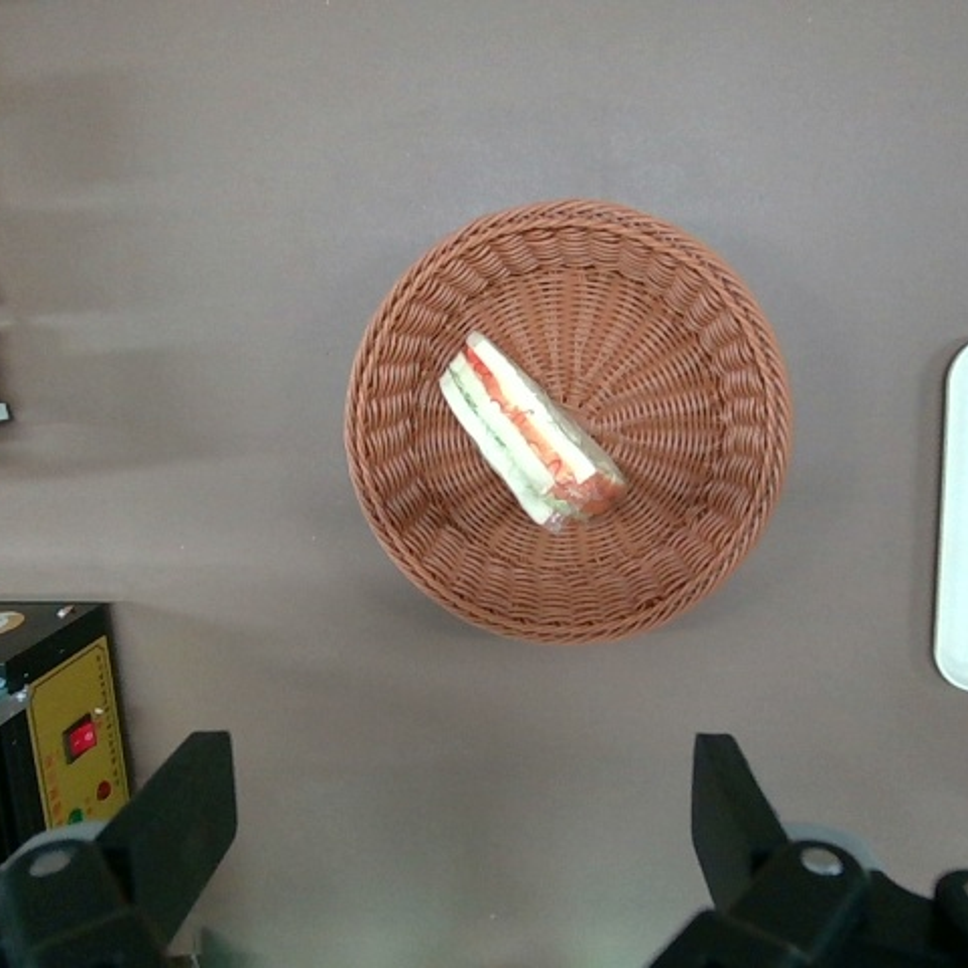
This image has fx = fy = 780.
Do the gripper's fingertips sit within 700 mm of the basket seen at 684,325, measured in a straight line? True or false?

true

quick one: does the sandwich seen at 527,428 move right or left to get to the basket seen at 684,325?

right

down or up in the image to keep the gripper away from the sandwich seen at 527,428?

down

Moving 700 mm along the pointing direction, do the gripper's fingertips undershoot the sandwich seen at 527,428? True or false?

false

